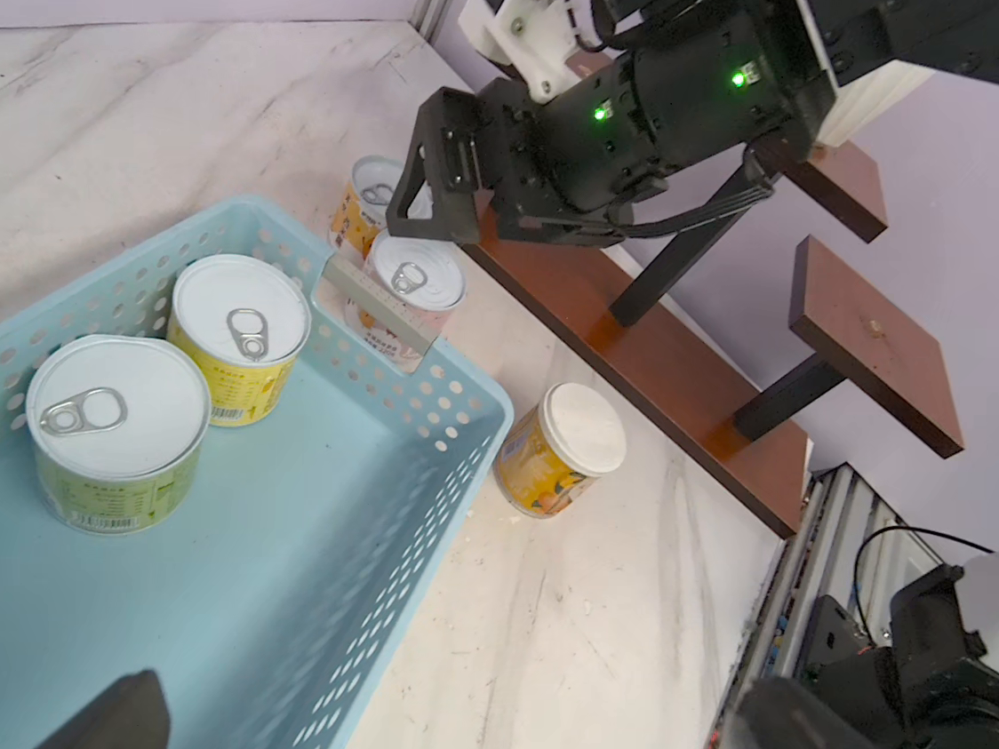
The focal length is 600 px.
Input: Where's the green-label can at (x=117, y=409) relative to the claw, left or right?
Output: left
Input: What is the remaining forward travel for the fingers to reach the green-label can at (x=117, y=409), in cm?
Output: 17.9cm
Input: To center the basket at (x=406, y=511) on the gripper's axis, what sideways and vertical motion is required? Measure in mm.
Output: left: 35mm, down: 162mm
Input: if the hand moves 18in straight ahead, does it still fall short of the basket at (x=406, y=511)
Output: no
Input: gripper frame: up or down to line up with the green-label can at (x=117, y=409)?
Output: down
